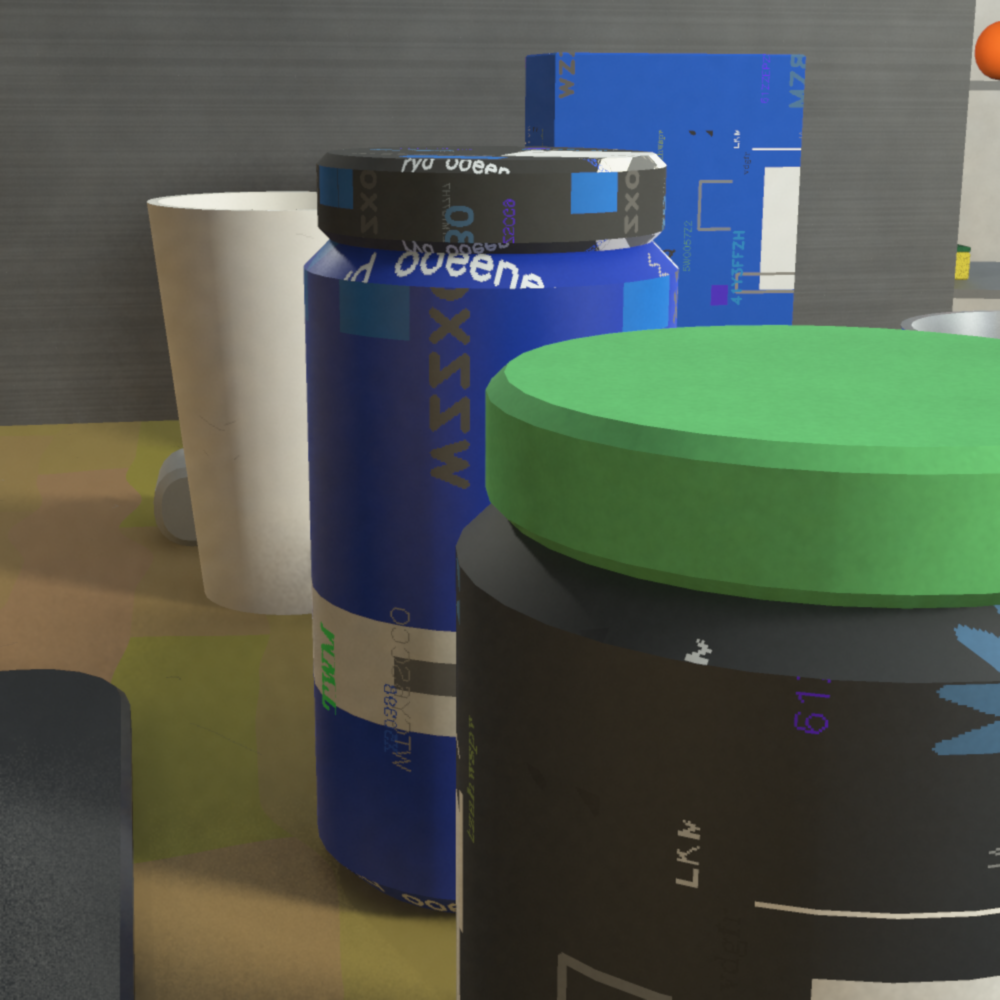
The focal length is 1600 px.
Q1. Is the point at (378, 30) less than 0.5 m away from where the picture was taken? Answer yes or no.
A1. No

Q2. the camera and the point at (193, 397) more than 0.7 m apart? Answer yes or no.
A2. No

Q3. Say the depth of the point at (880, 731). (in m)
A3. Seen from the camera, the point at (880, 731) lies at a depth of 0.142 m.

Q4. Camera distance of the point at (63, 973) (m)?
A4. Looking through the camera, the point at (63, 973) is about 0.254 m away.

